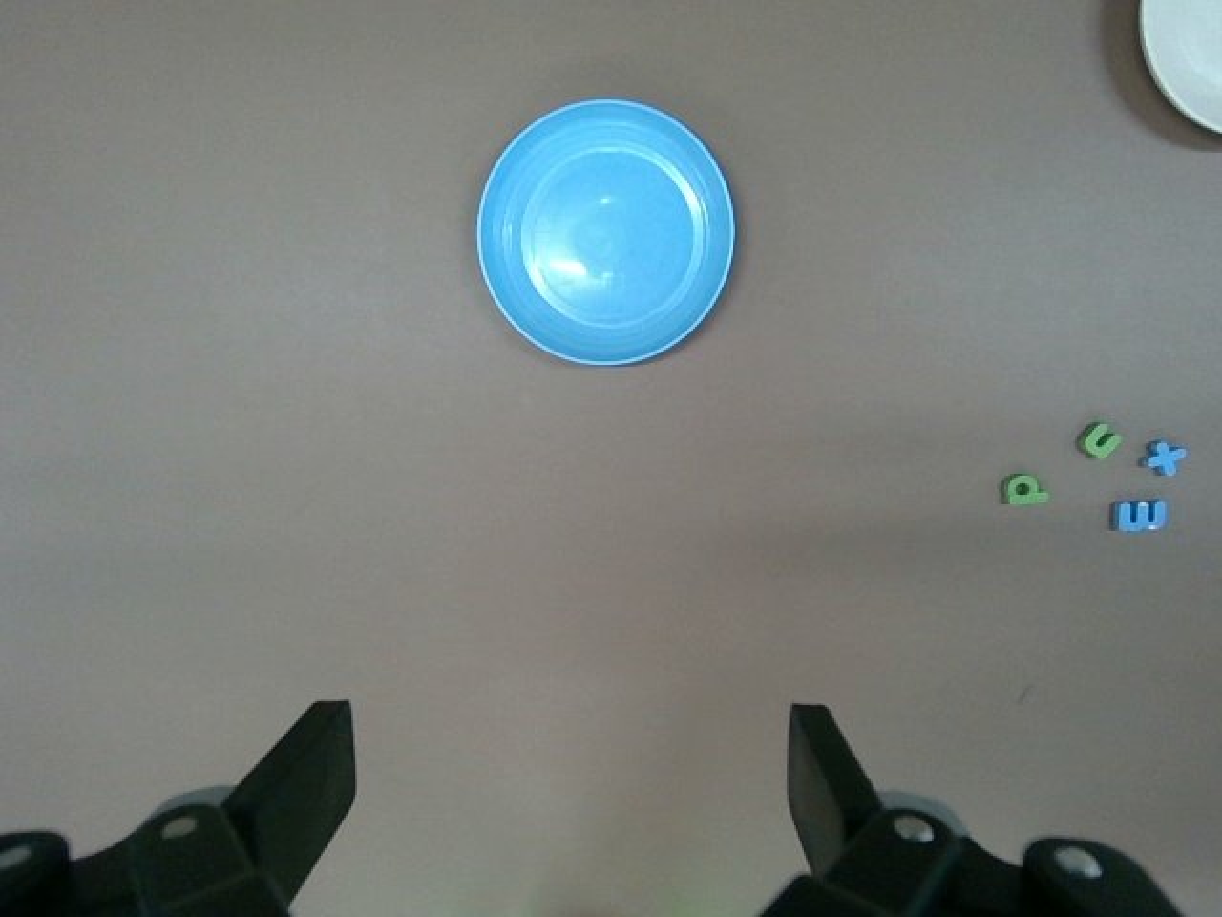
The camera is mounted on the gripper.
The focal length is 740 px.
- depth from camera for the blue plate
In cm, please. Answer in JSON.
- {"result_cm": 58.7}
- What's the blue plate's width (cm)? Answer in JSON.
- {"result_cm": 20.1}
